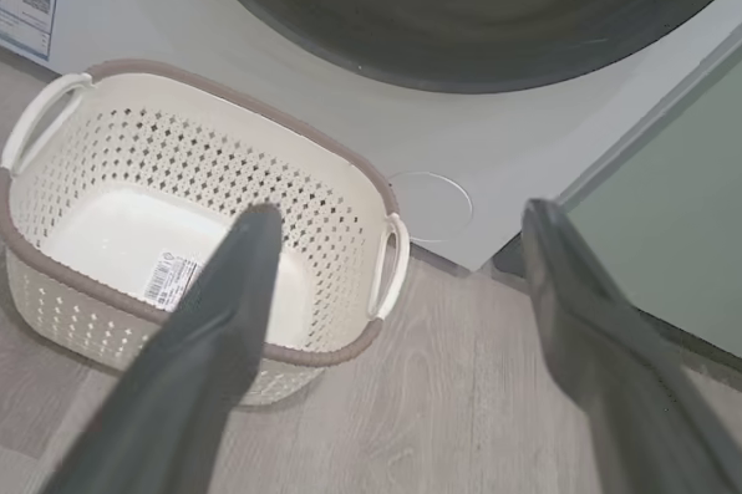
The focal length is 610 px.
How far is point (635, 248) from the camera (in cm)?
75.0
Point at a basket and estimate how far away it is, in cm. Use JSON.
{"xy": [141, 154], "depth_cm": 62.2}
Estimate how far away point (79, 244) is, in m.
0.584
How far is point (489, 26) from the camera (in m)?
0.522
